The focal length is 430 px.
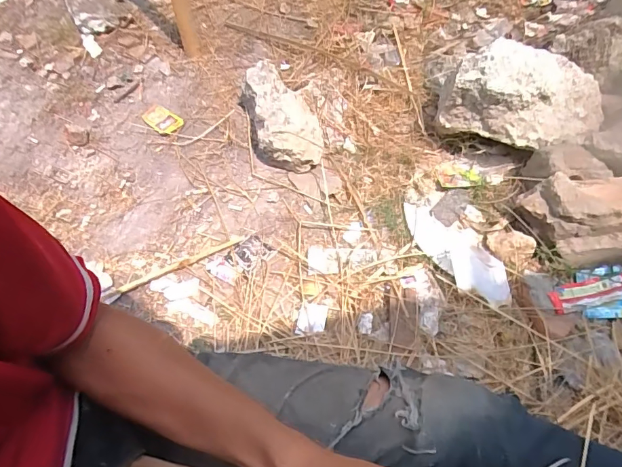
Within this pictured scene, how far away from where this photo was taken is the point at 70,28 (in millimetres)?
1190

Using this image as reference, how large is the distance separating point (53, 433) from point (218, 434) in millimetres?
152

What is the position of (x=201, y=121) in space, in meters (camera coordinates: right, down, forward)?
(-0.286, -0.292, 1.111)

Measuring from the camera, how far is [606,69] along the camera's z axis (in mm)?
1115

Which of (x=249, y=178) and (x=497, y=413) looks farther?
(x=249, y=178)

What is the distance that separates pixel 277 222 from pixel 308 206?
8.7cm

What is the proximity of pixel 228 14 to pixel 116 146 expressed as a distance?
0.556 metres

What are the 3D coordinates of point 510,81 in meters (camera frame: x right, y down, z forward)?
(0.433, -0.329, 0.925)

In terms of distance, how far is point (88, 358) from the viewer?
0.381 m

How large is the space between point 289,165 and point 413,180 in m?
0.304

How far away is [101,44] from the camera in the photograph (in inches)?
47.46

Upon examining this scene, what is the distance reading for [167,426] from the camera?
14.29 inches

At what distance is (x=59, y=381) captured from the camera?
395mm

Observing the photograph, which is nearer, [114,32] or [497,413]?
[497,413]

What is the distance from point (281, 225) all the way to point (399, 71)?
58.6 centimetres

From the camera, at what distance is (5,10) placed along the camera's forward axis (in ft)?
4.024

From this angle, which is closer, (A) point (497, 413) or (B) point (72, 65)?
(A) point (497, 413)

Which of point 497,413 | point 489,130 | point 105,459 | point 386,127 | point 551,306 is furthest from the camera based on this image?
point 386,127

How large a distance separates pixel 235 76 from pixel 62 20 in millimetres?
521

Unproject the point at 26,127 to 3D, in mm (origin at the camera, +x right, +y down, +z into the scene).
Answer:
(-696, -258, 1045)

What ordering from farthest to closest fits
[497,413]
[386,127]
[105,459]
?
[386,127] > [497,413] > [105,459]

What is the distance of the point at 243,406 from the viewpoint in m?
0.352

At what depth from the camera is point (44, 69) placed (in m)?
1.133
